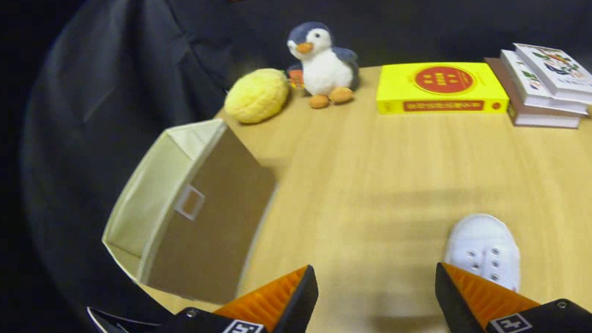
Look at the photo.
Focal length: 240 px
From the camera's point of view, is the yellow book located at (442,87) more than 780mm away?
no

dist the white shoe located at (484,251) to the plush penguin located at (323,64)?
About 491mm.

What's the range from the camera to the yellow round cushion located at (257,95)?
550mm from the camera.

